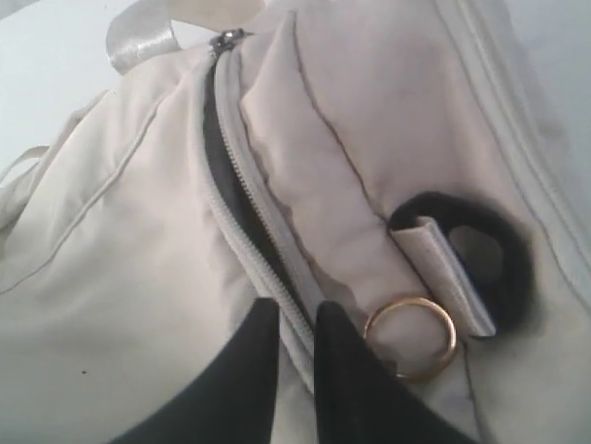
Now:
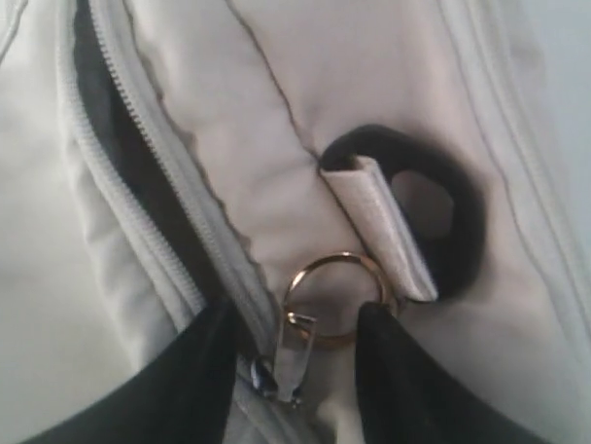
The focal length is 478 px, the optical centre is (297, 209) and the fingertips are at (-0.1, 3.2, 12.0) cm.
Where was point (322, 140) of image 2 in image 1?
[389, 206]
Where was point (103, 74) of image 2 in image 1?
[227, 165]
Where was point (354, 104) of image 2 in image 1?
[414, 177]
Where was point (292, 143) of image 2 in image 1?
[365, 210]
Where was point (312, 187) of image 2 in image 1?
[383, 244]
